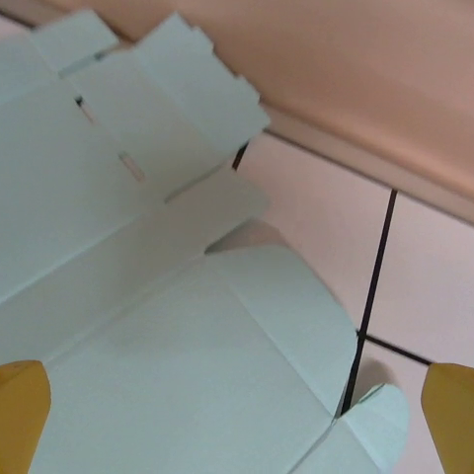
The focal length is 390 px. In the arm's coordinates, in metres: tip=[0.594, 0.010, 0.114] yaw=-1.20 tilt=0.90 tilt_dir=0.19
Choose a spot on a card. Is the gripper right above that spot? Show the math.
Card: pixel (114, 296)
Spot straight below the gripper: (186, 397)
Offset right in the picture ≈ -0.038 m
Offset up in the picture ≈ 0.046 m
Picture right, in the arm's axes = (cos(yaw), sin(yaw)) = (cos(-1.20), sin(-1.20)) = (0.362, -0.932)
Picture up, in the arm's axes = (-sin(yaw), cos(yaw)) = (0.932, 0.362)
Move = offset right · picture right + offset up · picture up = -0.038 · (0.362, -0.932) + 0.046 · (0.932, 0.362) = (0.029, 0.052) m
Target = tip + move = (0.594, 0.010) + (0.029, 0.052) = (0.623, 0.062) m
Distance to move = √(0.029² + 0.052²) = 0.060 m
Lined up (within 0.02 m)? 0.060 ≥ 0.02, so no
